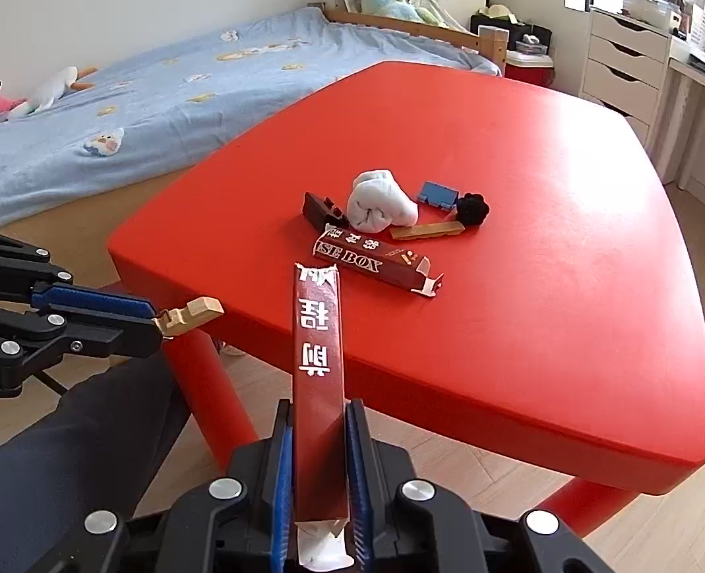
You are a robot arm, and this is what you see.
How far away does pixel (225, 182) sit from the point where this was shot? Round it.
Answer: Roughly 15 inches from the viewpoint.
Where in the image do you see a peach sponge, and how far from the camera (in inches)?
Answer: I can't spot any peach sponge.
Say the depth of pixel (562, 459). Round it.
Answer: Around 8 inches.
